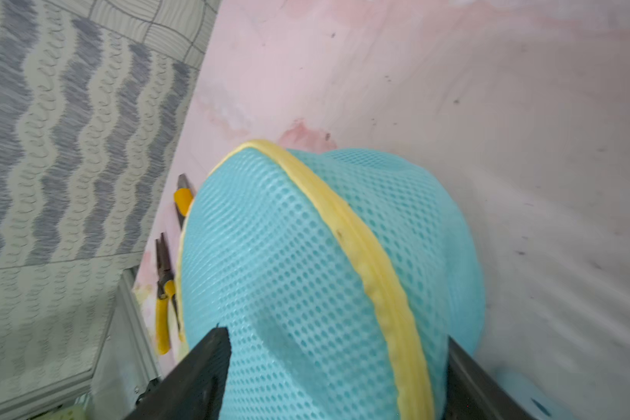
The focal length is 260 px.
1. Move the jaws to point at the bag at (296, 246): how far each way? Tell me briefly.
0.010 metres left and 0.031 metres up in the gripper's frame.
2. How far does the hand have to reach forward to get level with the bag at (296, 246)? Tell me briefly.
0.011 metres along the approach axis.
